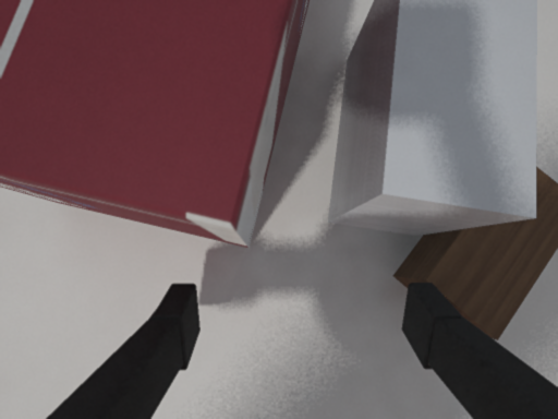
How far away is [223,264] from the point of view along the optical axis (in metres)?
0.140

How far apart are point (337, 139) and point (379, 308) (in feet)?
0.270

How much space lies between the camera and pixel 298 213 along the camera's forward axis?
14.6cm

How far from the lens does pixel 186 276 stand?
138mm

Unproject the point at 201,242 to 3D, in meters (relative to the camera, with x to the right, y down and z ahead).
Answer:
(-0.035, 0.015, 0.141)

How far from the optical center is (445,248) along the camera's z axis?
121 millimetres

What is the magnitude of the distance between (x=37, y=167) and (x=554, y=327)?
0.203 meters

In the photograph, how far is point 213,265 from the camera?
139 mm

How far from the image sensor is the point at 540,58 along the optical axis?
0.552 ft

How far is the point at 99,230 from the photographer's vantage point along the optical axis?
138 millimetres

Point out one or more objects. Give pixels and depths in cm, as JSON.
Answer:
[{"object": "block", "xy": [488, 262], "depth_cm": 11.8}]

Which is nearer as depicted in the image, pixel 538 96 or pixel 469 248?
pixel 469 248

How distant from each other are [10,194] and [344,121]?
154mm

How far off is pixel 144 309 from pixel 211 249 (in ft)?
0.125

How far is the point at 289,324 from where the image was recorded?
13.8cm

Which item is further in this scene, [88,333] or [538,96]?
[538,96]

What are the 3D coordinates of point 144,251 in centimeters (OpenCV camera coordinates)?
(-6.0, 1.9, 13.8)

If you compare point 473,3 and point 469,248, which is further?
point 469,248
